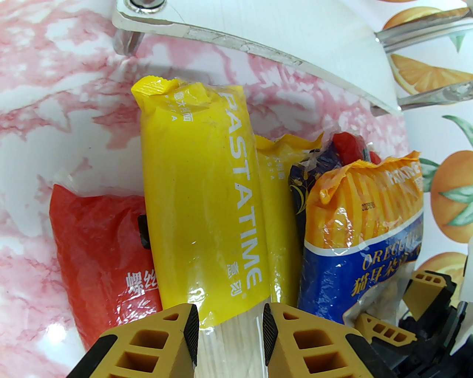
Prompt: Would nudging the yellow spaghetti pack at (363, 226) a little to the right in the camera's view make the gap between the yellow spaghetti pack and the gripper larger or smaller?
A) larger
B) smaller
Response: A)

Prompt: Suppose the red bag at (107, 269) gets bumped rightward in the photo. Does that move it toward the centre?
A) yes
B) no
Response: A)

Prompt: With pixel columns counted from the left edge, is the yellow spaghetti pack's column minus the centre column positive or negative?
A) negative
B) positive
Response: B)

